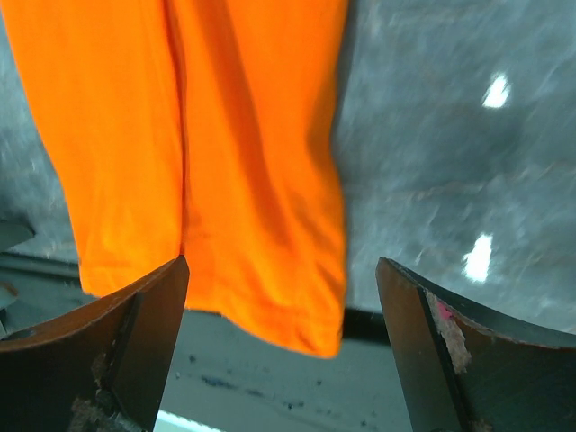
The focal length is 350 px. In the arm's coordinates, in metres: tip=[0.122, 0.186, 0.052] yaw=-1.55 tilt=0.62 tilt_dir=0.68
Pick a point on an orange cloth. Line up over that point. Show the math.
Orange cloth: at (165, 101)
Going straight down, the gripper lands at: (306, 238)
Offset right in the image ≈ -0.074 m
Offset up in the image ≈ 0.063 m
Image right, in the arm's axes = (cos(yaw), sin(yaw)) = (cos(-1.55), sin(-1.55)) = (0.021, -1.000)
Image up, in the arm's axes = (-sin(yaw), cos(yaw)) = (1.000, 0.021)
Move = offset right * image right + offset up * image up = -0.074 * (0.021, -1.000) + 0.063 * (1.000, 0.021) = (0.061, 0.075) m
Goal = tip + move = (0.122, 0.186) + (0.061, 0.075) = (0.183, 0.261) m
Distance to move = sqrt(0.061^2 + 0.075^2) = 0.097 m
Lined up before moving (within 0.02 m)? 0.097 >= 0.02, so no
